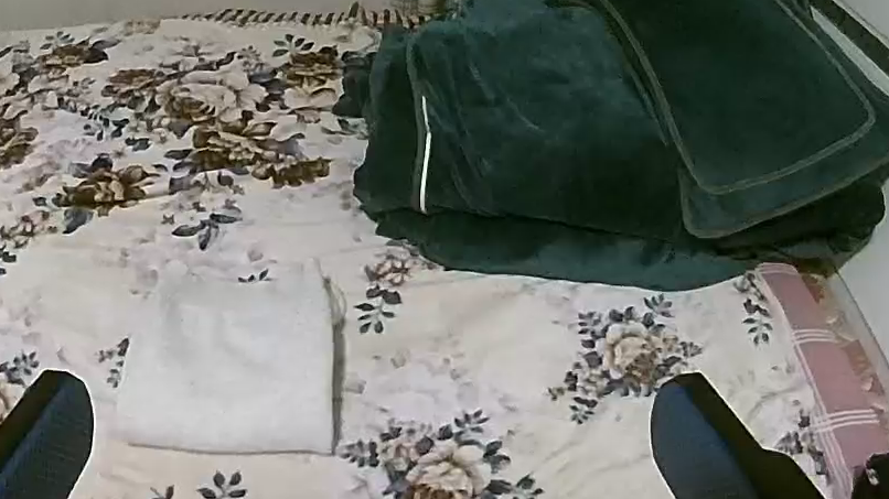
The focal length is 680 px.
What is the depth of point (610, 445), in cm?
72.9
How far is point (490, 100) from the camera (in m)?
0.993
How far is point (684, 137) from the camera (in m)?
0.914
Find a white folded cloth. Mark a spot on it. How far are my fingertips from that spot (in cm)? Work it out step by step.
Where the fingertips would meet: pixel (366, 368), depth ~ 12.9 cm
White folded cloth: pixel (234, 367), depth ~ 80.2 cm
Forward = object depth - fingertip depth = 80.2 - 12.9 = 67.3 cm
Right of the fingertips ~ -15.6 cm
Down from the fingertips ~ 19.1 cm
Distance = sqrt(forward**2 + right**2 + down**2) = sqrt(67.3**2 + (-15.6)**2 + 19.1**2) = 71.7 cm
